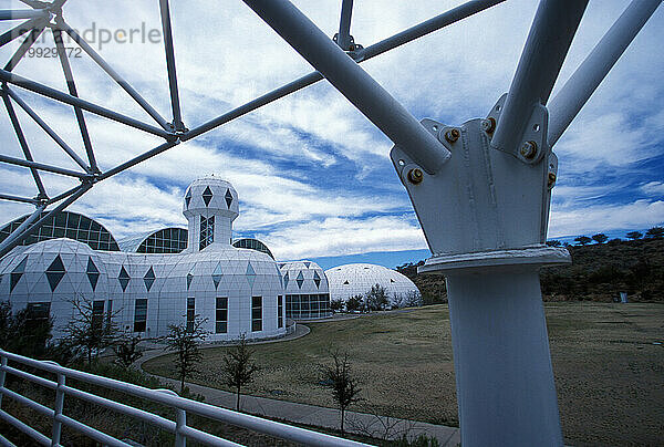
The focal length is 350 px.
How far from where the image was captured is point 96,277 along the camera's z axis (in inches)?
798

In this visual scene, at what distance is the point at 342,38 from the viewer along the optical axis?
2.85 meters

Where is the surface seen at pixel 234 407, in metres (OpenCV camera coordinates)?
(-2.43, 4.57, 8.60)

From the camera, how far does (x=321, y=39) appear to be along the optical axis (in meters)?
1.41

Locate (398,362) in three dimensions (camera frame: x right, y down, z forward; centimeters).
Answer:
(262, 543, 1356)

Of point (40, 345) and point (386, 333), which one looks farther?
point (386, 333)

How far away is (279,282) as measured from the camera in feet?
80.3

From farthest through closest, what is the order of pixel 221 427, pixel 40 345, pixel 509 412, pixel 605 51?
pixel 40 345, pixel 221 427, pixel 605 51, pixel 509 412

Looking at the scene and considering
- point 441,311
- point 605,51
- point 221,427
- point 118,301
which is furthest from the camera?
point 441,311

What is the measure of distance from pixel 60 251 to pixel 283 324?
1408cm

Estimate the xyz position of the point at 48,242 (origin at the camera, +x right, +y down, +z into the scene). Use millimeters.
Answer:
(-16119, 1100, 19703)

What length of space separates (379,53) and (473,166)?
234 centimetres

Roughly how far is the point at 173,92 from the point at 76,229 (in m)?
28.6

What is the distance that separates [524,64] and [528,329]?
1.07m

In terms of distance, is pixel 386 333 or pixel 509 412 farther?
pixel 386 333

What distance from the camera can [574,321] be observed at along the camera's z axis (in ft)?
68.2

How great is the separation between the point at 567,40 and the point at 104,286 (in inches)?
971

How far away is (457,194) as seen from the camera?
5.27ft

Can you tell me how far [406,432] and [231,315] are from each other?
1761cm

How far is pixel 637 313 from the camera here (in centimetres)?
2297

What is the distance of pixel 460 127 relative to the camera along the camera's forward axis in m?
1.69

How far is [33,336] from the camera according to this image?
959 cm

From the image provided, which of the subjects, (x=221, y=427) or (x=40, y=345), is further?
(x=40, y=345)
